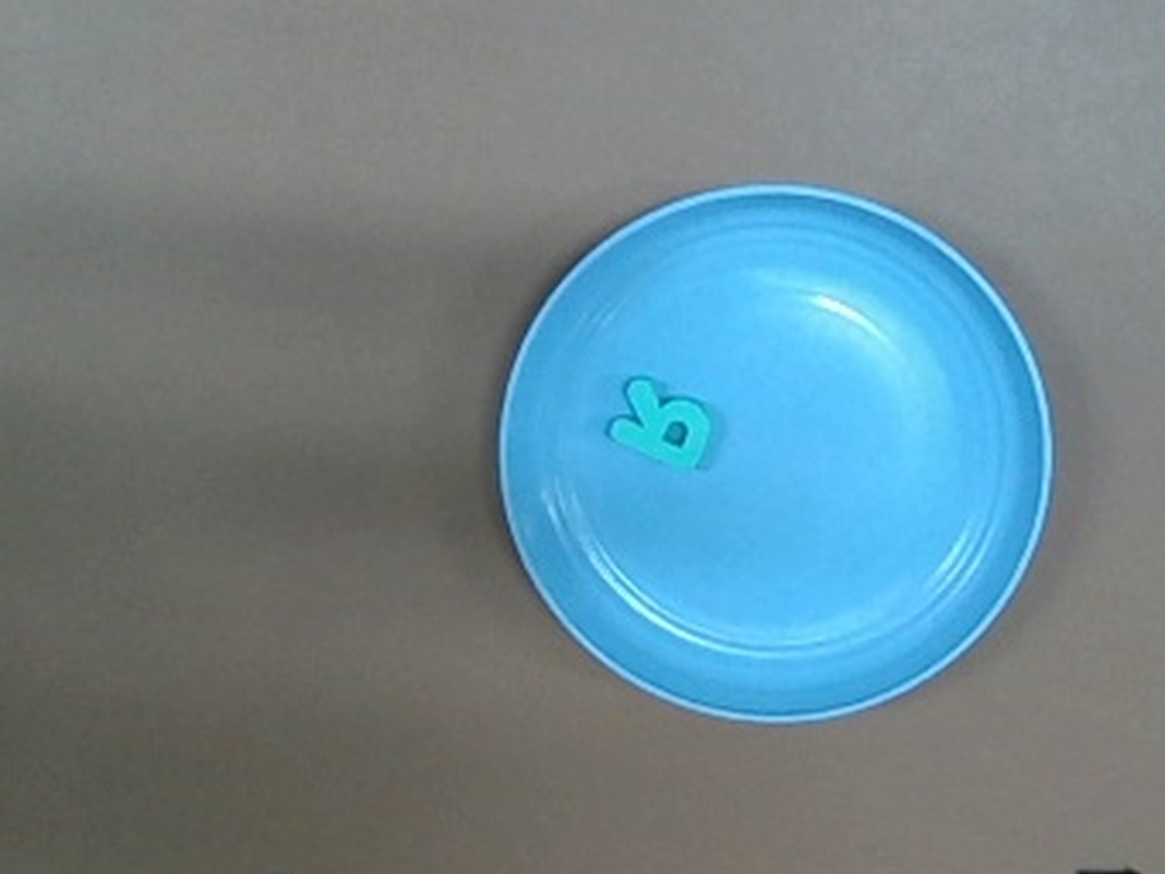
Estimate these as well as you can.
The true width of the blue plate is 19.7 cm.
The blue plate lies at roughly 48.9 cm from the camera.
